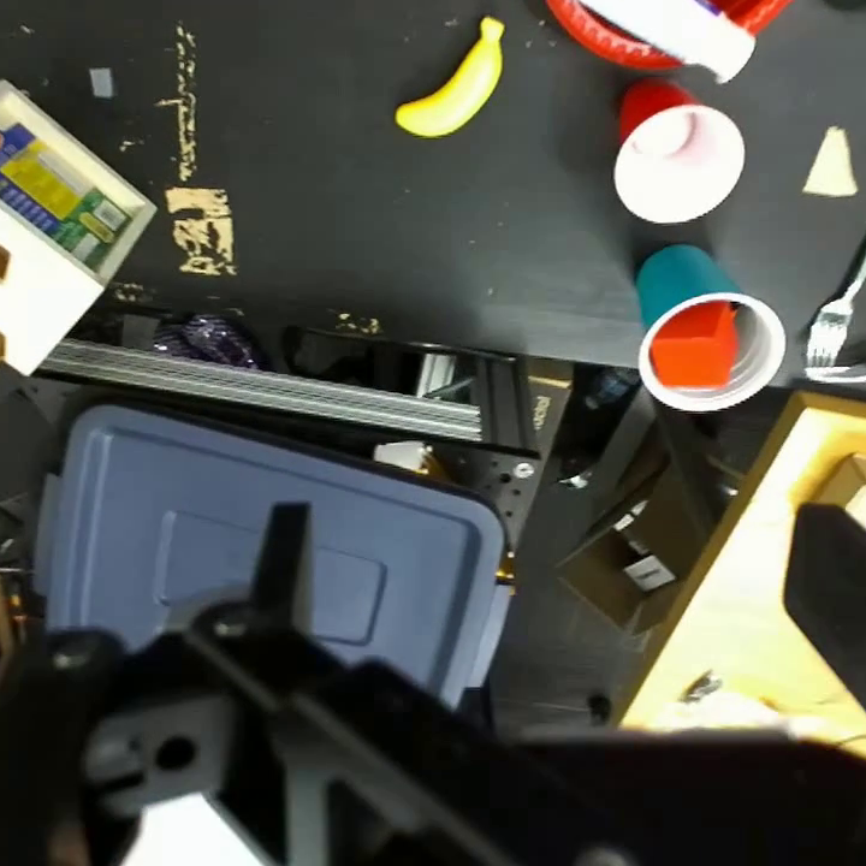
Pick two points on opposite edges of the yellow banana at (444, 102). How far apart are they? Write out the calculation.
True span ≈ 8.3 cm
Opposite edges: (414, 134), (500, 45)
Span in pixels = √((500 - 414)² + (134 - 45)²) = 124 px
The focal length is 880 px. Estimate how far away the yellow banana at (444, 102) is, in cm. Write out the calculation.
Depth = focal length · true span / span in pixels = 880 · 8.3 / 124 = 58.9 cm
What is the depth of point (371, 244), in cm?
72.4
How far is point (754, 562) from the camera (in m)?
0.865
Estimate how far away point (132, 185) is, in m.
0.704
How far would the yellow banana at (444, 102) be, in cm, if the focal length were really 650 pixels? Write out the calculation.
Depth = focal length · true span / span in pixels = 650 · 8.3 / 124 = 43.5 cm
